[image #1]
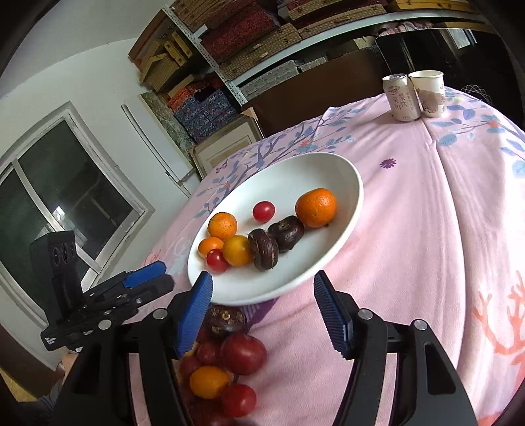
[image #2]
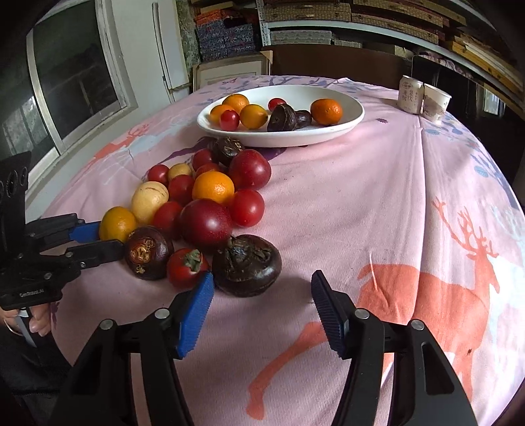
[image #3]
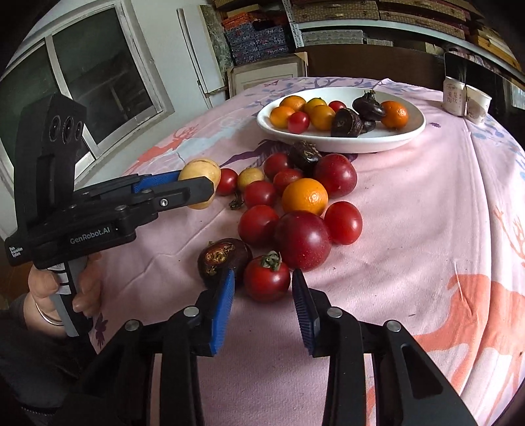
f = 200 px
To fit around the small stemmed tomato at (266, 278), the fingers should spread 1.1 in.
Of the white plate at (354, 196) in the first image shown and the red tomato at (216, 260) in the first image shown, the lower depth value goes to the white plate.
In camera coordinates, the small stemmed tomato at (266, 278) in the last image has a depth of 4.3 in.
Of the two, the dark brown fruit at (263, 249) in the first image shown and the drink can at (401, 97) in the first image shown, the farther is the drink can.
